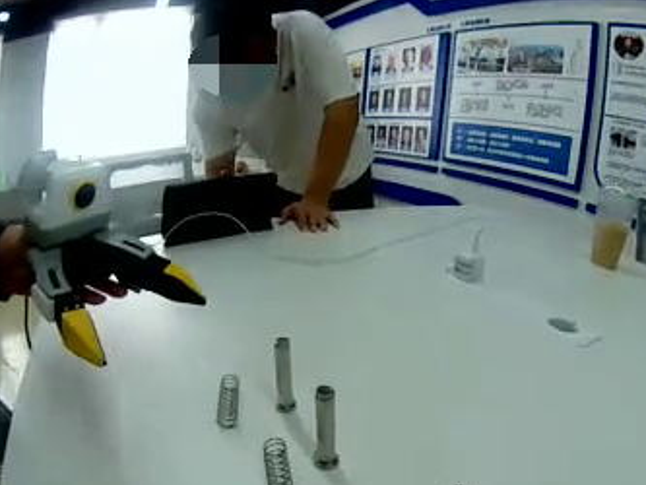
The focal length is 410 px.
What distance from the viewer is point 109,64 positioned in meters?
3.801

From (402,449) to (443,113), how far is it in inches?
124.14

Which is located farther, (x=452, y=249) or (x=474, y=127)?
(x=474, y=127)

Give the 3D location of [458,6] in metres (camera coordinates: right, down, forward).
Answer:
(0.938, -1.938, 2.738)

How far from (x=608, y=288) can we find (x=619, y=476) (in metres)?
0.493

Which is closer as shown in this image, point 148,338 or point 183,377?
point 183,377

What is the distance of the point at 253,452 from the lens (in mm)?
246

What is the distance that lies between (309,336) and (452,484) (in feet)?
0.731

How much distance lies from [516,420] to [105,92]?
4.804 metres

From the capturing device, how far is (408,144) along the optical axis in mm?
3481

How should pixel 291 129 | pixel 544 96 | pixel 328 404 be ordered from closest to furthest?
pixel 328 404 → pixel 291 129 → pixel 544 96

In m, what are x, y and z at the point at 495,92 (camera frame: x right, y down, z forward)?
(1.126, -1.108, 2.545)

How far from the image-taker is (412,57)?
329.9 cm

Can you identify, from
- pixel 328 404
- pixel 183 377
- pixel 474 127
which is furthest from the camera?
pixel 474 127

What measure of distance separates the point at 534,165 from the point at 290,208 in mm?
2029

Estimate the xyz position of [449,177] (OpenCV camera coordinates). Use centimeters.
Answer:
(96.0, -53.6, 308.0)

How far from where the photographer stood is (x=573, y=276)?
2.089 feet

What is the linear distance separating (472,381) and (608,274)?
0.551 m

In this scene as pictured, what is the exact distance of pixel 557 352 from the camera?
374mm

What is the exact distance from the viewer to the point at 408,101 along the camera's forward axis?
11.198 feet

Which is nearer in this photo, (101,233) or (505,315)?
(101,233)

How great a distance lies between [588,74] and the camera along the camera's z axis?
1884mm

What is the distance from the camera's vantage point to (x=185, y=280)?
1.090ft
